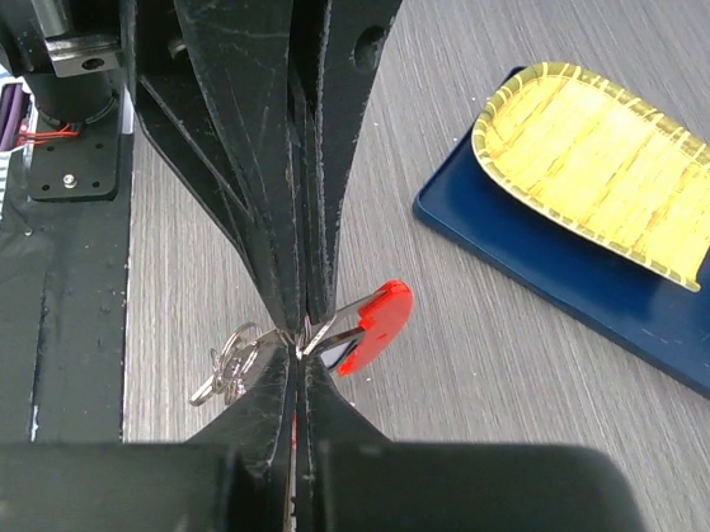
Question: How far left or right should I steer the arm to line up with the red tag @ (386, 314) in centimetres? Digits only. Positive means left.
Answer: -3.6

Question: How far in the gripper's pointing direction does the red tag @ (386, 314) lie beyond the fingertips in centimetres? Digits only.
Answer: 4.7

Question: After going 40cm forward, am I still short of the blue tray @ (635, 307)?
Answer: No

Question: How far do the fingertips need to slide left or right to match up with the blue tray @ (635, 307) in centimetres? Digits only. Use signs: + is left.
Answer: -26.0

